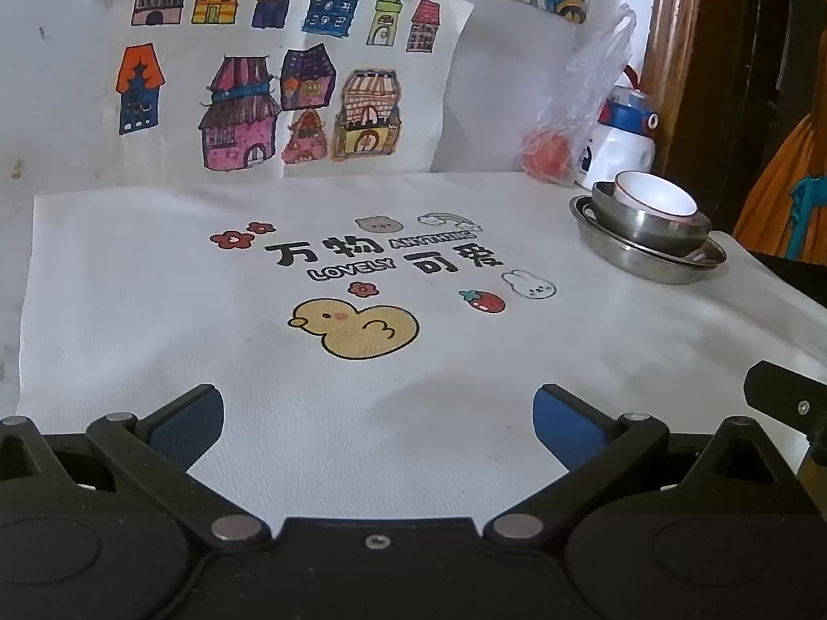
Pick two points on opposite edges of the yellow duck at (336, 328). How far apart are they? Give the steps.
Physical size ~ 7.1 cm
Edges: (288, 322), (415, 338)
Size in the image = sqrt((415 - 288)**2 + (338 - 322)**2) = 128 px
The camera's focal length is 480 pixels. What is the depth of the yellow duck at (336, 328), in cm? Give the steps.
Depth = focal length * physical size / size in the image = 480 * 7.1 / 128 = 26.6 cm
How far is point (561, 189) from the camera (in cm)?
61.2
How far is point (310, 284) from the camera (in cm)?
30.2
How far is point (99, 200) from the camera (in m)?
0.363
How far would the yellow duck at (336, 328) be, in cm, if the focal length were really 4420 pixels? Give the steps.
Depth = focal length * physical size / size in the image = 4420 * 7.1 / 128 = 245.2 cm
